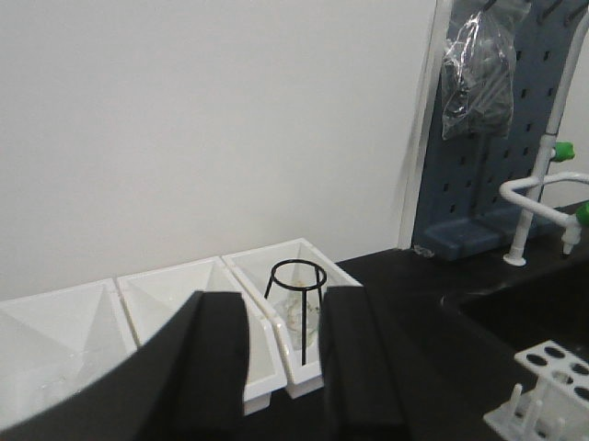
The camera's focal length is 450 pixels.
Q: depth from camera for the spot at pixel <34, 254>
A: 64.8cm
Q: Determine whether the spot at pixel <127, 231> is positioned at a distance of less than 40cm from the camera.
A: No
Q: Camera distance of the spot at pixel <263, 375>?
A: 57.4cm
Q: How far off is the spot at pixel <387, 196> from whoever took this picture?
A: 94.5cm
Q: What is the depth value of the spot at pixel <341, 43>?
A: 75.9cm
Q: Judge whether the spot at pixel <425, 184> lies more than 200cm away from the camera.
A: No
